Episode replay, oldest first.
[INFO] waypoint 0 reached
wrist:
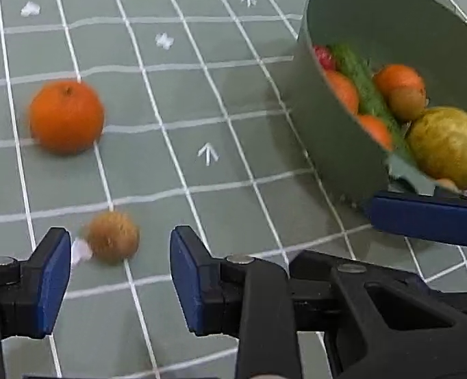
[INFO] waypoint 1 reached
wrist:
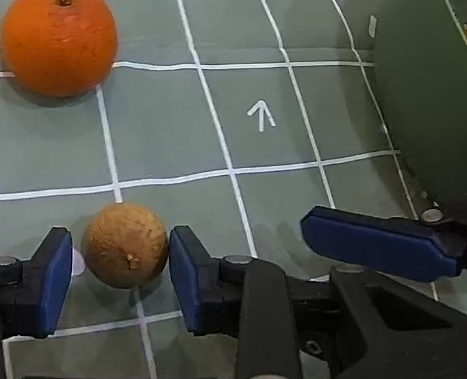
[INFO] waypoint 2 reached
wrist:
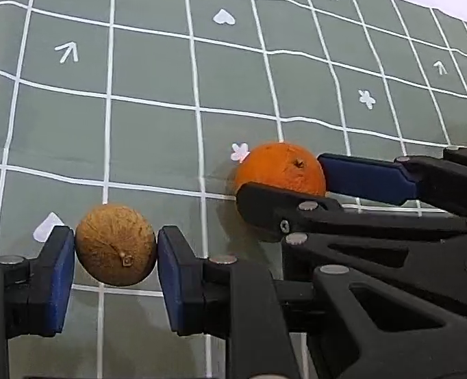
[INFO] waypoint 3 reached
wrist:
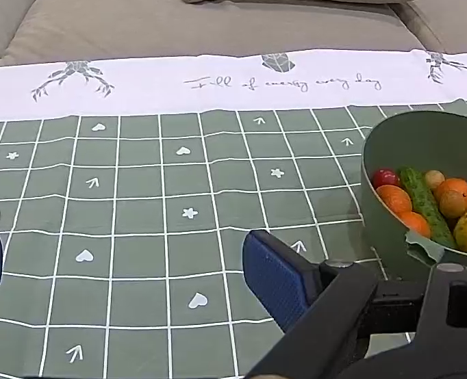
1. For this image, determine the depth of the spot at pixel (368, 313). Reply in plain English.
The scene depth at the spot at pixel (368, 313) is 3.8 inches.
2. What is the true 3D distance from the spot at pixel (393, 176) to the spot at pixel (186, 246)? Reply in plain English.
Straight-line distance, the spot at pixel (393, 176) to the spot at pixel (186, 246): 8.2 inches.
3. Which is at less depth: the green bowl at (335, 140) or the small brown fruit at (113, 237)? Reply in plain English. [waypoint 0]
Checking the green bowl at (335, 140) against the small brown fruit at (113, 237), the one with less depth is the small brown fruit.
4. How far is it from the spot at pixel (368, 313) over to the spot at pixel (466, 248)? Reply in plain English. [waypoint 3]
The distance of the spot at pixel (368, 313) from the spot at pixel (466, 248) is about 14.5 inches.
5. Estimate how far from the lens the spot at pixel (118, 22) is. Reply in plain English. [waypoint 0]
From where the picture was taken, the spot at pixel (118, 22) is about 14.4 inches away.
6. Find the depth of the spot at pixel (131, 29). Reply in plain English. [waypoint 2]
The camera is separated from the spot at pixel (131, 29) by 10.9 inches.
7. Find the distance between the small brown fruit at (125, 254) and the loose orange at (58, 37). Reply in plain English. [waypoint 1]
The Euclidean distance from the small brown fruit at (125, 254) to the loose orange at (58, 37) measures 3.0 inches.
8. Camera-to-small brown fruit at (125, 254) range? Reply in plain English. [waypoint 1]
The estimated depth of the small brown fruit at (125, 254) from the camera is 6.0 inches.
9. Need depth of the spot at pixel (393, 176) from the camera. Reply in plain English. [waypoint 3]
The range from the camera to the spot at pixel (393, 176) is 18.9 inches.
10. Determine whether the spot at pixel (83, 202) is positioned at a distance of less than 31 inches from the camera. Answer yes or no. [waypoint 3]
yes
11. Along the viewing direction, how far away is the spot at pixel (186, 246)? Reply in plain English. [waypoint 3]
Seen from the camera, the spot at pixel (186, 246) lies at a depth of 17.9 inches.
